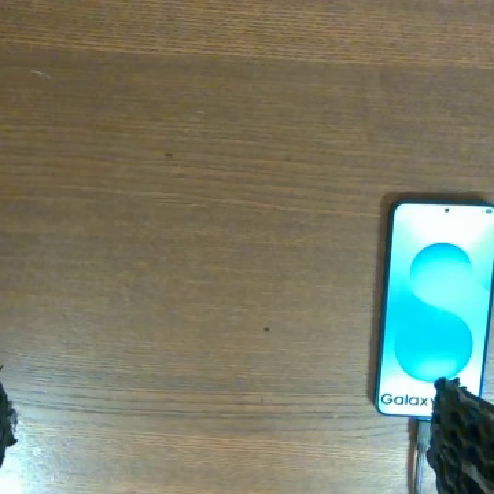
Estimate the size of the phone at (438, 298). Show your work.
True size ≈ 15.6 cm
Edge pixels: (428, 415), (447, 204)
Apparent size = √((447 − 428)² + (415 − 204)²) = 212 px
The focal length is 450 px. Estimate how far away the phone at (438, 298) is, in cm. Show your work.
Depth = focal length × true size ÷ apparent size = 450 × 15.6 ÷ 212 = 33.1 cm
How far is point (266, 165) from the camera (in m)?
0.319
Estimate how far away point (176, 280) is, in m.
0.331
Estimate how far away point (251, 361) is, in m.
0.337
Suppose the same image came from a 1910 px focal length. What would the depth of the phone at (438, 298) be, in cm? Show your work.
Depth = focal length × true size ÷ apparent size = 1910 × 15.6 ÷ 212 = 140.5 cm
